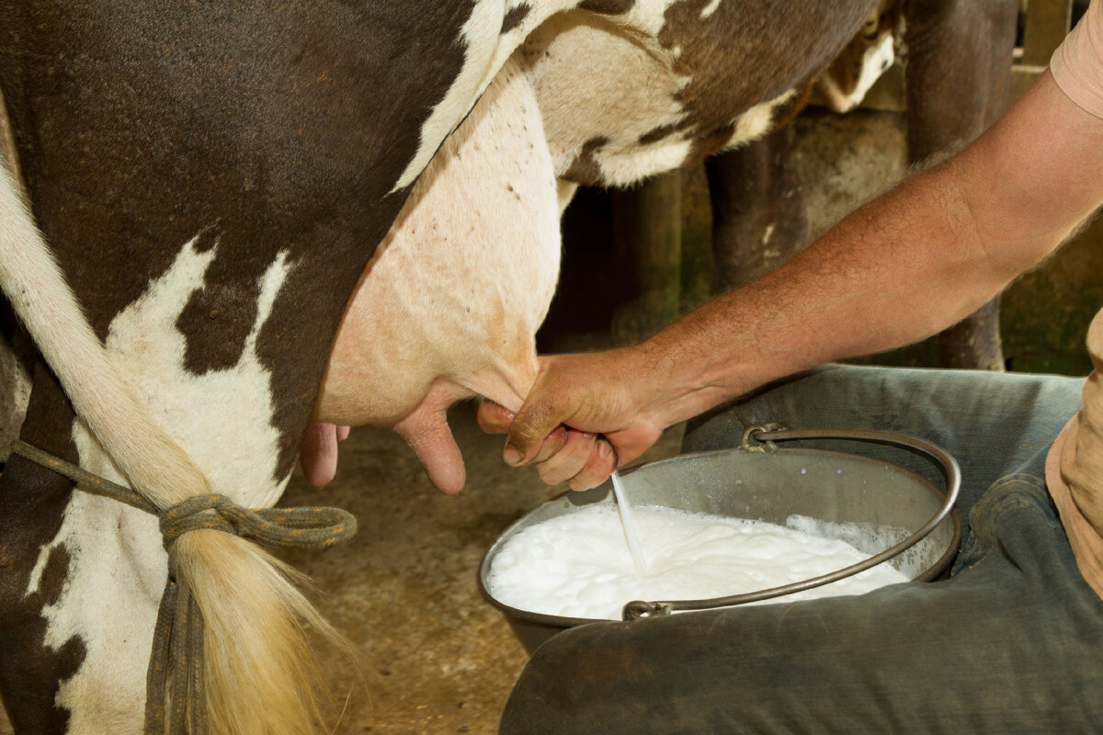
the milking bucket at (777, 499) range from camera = 1141 millimetres
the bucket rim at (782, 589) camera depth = 898 millimetres
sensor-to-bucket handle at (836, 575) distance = 899 millimetres
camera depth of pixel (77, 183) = 930 millimetres
